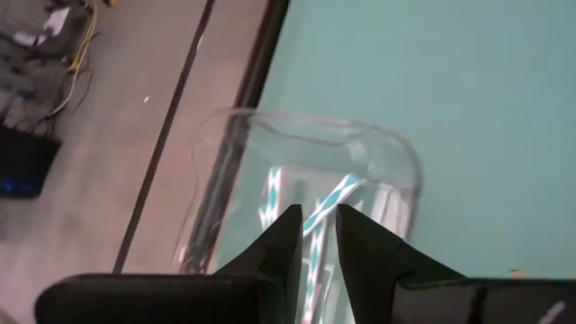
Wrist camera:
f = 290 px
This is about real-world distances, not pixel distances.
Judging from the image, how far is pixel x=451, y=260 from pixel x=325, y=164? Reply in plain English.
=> The real-world distance between pixel x=451, y=260 and pixel x=325, y=164 is approximately 13.4cm.
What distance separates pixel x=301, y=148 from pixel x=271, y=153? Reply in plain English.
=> Pixel x=301, y=148 and pixel x=271, y=153 are 3.5cm apart.
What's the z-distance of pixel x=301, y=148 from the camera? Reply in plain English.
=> Seen from the camera, pixel x=301, y=148 lies at a depth of 30.6cm.
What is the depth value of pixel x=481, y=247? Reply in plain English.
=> Pixel x=481, y=247 is at a depth of 21.7cm.
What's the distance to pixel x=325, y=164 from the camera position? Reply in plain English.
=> From the viewpoint of this photo, pixel x=325, y=164 is 28.9cm away.
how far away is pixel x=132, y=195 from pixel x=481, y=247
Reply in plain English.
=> The actual distance between pixel x=481, y=247 and pixel x=132, y=195 is close to 182.1cm.
